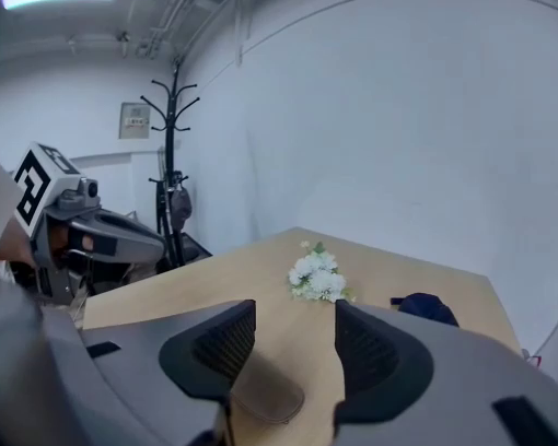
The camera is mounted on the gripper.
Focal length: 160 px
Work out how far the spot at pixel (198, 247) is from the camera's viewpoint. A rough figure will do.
The camera is 258 cm from the spot at pixel (198, 247).
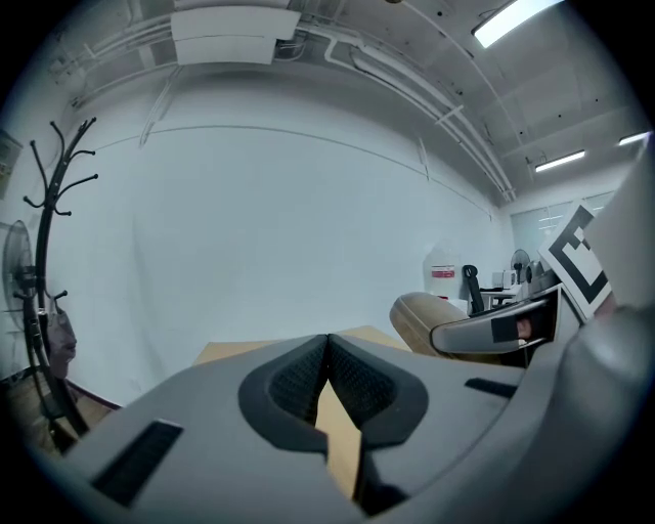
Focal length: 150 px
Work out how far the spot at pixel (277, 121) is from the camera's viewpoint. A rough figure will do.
The camera is 101 cm from the spot at pixel (277, 121).
